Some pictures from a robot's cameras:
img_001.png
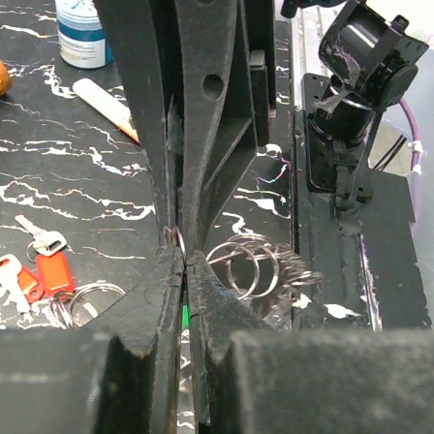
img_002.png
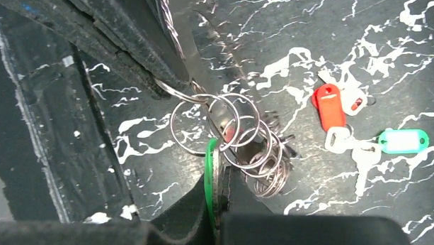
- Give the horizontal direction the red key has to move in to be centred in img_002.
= left
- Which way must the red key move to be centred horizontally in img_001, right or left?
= right
